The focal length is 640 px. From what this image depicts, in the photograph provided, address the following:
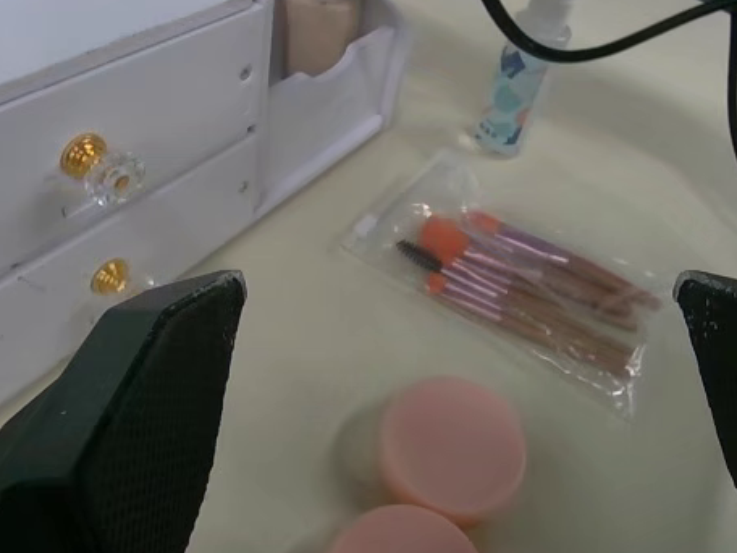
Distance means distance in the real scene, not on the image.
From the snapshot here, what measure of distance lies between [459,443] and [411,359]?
0.045 metres

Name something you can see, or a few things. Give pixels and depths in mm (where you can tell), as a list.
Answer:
- small clear bottle (513, 75)
- beige foundation bottle (322, 18): 289 mm

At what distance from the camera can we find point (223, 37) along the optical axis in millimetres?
212

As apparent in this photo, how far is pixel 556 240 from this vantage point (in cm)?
33.2

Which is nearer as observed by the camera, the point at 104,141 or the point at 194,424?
the point at 194,424

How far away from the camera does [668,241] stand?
13.54 inches

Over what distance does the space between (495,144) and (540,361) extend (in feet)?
0.476

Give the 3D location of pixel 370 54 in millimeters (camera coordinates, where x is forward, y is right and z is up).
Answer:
(315, 1, 112)

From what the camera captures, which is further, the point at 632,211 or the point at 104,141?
the point at 632,211

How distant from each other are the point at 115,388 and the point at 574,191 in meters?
0.337

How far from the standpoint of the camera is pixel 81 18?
188mm

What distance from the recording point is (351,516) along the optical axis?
0.730 ft

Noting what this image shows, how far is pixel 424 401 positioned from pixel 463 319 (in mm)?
55

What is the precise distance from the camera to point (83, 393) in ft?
0.211

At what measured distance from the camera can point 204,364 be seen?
0.279 ft

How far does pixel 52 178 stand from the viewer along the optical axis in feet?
0.606

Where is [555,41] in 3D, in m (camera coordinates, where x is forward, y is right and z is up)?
(0.317, 0.096, 0.121)
